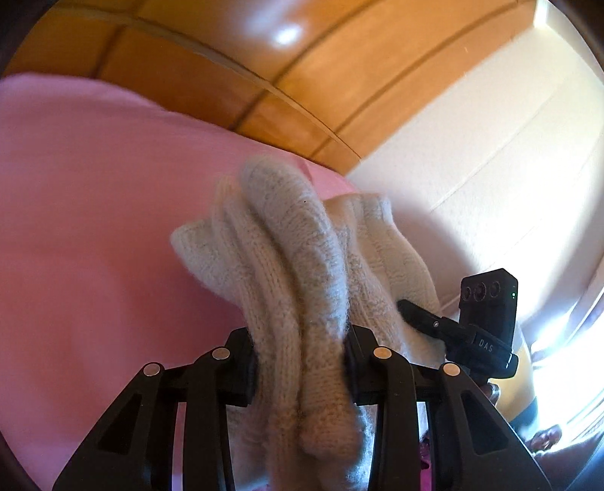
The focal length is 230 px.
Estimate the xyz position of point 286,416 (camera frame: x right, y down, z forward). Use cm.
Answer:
(-0.6, 6.9, 7.6)

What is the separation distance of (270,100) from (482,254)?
120.0 centimetres

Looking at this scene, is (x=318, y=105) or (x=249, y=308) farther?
(x=318, y=105)

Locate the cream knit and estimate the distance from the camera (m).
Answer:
(302, 264), 0.100 m

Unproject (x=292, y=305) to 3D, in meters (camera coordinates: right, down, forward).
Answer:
(-0.004, 0.025, 0.095)

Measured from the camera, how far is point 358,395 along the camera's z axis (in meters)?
0.07

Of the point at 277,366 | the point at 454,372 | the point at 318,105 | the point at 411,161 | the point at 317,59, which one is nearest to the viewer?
the point at 454,372

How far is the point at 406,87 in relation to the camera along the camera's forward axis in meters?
0.70

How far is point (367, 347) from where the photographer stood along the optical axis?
8.6 centimetres

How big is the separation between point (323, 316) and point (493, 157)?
4.119 ft

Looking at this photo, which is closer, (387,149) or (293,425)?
(293,425)

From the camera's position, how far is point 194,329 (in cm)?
17.8

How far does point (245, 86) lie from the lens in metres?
0.43

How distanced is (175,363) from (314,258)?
144mm

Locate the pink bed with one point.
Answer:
(93, 226)

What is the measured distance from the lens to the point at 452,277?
105.7cm

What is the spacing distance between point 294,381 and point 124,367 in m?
0.13

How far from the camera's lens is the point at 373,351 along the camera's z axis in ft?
0.27

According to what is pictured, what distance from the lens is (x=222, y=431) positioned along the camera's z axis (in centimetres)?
4.6
